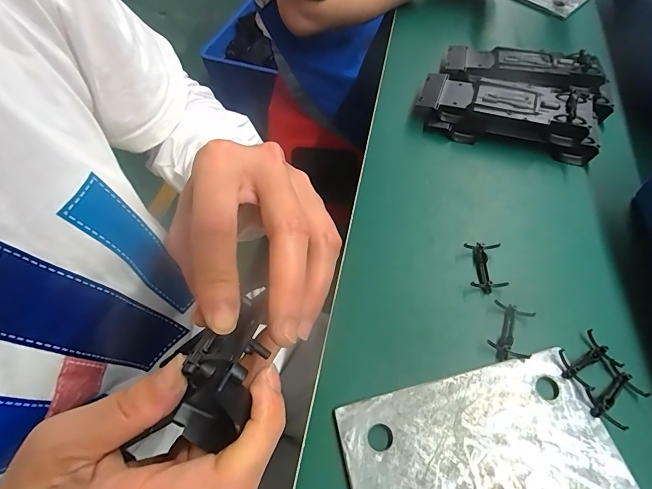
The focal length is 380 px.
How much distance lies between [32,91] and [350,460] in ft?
0.976

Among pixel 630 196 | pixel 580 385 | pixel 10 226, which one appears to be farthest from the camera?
pixel 630 196

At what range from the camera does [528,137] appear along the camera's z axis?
1.384ft

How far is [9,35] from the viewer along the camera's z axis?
0.202 m

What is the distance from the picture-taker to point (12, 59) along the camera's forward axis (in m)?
0.203

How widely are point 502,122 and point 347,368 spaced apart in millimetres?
328

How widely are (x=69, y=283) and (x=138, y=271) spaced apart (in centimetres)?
4.9

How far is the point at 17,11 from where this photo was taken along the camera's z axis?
0.680 ft

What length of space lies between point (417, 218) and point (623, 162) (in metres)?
0.269

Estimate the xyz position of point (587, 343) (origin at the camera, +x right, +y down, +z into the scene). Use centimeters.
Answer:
(23.0, 8.7, 31.3)

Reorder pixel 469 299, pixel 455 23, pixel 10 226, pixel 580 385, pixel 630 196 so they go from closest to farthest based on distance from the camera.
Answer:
pixel 10 226, pixel 580 385, pixel 469 299, pixel 630 196, pixel 455 23

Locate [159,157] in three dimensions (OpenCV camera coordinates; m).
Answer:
(-0.139, -0.074, 0.331)

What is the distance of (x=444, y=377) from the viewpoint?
29.6 cm

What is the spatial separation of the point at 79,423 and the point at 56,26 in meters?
0.218

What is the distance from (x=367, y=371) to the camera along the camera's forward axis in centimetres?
30.2

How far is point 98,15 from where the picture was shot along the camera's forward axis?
253 mm

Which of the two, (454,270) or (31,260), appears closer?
(31,260)

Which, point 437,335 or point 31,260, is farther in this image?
point 437,335

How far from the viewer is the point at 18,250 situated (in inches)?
8.13

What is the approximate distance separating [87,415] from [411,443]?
8.25 inches

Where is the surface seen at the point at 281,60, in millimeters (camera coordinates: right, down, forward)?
(-83, -366, 759)

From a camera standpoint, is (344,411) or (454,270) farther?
(454,270)

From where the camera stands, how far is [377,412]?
0.284 m
